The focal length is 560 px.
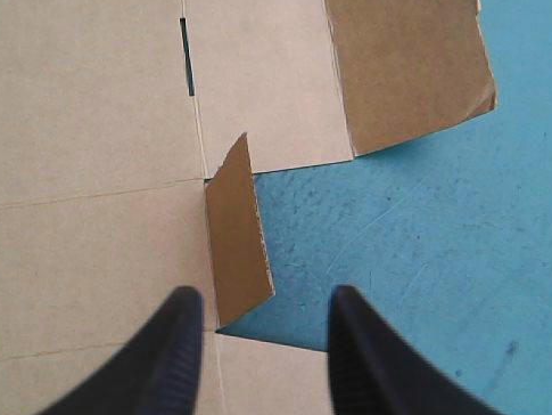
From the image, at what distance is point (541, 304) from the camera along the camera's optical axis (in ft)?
1.220

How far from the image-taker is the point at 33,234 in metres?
0.363

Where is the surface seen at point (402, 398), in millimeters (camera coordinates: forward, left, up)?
(79, -17, -26)

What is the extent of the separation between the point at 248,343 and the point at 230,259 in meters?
0.063

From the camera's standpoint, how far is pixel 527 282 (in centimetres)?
37.4

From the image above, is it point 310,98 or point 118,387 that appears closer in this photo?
point 118,387

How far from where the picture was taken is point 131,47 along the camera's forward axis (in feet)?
1.280

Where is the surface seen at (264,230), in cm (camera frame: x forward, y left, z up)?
(37.3, 0.8, -1.5)

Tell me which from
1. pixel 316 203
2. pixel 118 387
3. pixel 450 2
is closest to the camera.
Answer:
pixel 118 387

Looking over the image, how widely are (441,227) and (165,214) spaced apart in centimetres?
18.2

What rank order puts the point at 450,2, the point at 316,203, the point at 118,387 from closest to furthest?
1. the point at 118,387
2. the point at 450,2
3. the point at 316,203

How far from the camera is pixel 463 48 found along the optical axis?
0.332 meters

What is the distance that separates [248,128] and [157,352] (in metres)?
0.303

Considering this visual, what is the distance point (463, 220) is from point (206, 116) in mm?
186

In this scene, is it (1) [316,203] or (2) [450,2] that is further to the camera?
(1) [316,203]

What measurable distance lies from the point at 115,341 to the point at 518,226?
27.1 cm

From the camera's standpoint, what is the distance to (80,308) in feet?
1.166

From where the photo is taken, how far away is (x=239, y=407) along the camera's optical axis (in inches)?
13.81

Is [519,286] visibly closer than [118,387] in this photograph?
No

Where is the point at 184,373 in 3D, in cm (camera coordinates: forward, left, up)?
(10.3, 1.6, -3.0)

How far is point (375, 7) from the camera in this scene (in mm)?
375

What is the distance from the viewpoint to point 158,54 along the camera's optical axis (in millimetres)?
390

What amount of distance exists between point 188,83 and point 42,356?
0.200 meters
